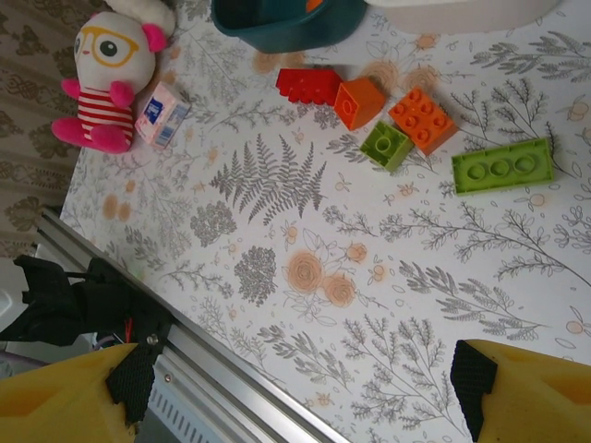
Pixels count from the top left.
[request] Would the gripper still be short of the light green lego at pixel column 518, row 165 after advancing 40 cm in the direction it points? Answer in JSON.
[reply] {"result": false}
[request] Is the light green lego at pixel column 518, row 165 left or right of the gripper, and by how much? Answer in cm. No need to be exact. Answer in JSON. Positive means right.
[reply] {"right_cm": 16}
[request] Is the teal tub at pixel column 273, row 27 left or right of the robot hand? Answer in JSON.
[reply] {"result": "left"}
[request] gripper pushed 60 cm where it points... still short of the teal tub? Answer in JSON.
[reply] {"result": false}
